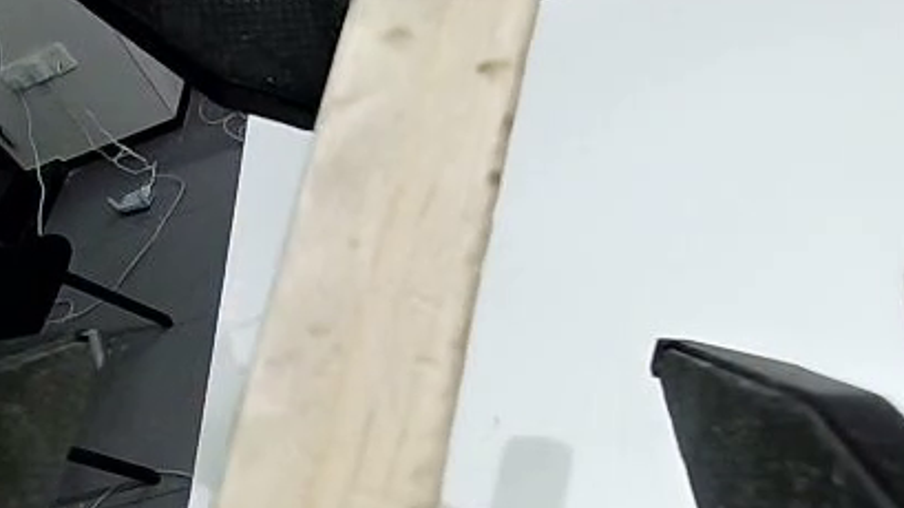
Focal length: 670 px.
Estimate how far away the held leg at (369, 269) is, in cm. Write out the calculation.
Actual size ~ 2.3 cm
Endpoints: (285, 252), (476, 291)
Apparent size = sqrt((476 - 285)**2 + (291 - 252)**2) = 195 px
Depth = focal length * actual size / apparent size = 670 * 2.3 / 195 = 7.9 cm
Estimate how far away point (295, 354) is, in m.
0.078
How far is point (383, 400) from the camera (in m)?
0.077
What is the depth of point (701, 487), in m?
0.088
